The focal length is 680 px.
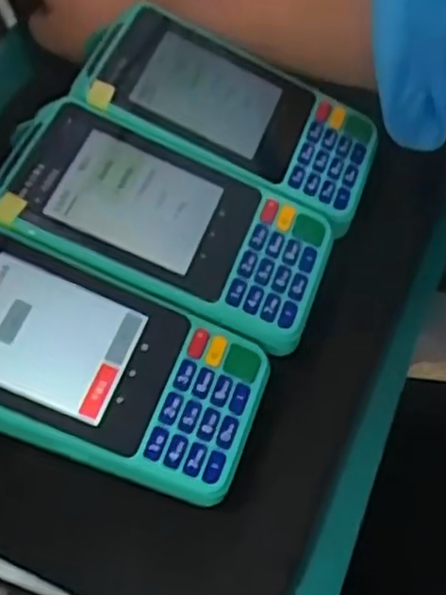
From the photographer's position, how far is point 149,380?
0.283 m

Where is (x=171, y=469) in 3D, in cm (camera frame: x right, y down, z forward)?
(-2.0, 6.8, 26.5)

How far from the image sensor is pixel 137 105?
33.7cm

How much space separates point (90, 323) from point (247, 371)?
0.227ft

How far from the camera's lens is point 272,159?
40.2 cm

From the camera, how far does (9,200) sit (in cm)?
29.3

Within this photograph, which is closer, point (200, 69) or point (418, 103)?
point (418, 103)

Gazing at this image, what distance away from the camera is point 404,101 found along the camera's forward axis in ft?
1.055

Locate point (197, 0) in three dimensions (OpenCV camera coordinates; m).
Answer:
(-0.015, -0.178, 0.422)

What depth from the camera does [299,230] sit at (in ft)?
1.066

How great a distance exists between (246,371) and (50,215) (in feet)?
0.353

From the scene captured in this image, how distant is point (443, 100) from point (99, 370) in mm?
194

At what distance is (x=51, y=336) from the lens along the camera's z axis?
27.9 centimetres

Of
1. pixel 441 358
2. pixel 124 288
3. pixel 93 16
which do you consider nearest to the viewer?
pixel 124 288

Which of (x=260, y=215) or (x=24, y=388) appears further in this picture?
(x=260, y=215)

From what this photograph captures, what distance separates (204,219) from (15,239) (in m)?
0.082

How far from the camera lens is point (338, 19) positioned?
1.178 ft

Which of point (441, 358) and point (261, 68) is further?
point (441, 358)

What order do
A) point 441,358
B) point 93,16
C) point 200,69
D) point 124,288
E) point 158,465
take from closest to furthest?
1. point 158,465
2. point 124,288
3. point 200,69
4. point 93,16
5. point 441,358

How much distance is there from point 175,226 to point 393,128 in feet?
0.390

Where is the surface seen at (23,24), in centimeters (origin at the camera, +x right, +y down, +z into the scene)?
(-12.2, -16.6, 43.7)

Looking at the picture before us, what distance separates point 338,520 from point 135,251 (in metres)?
0.147

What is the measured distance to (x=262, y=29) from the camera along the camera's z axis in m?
0.409
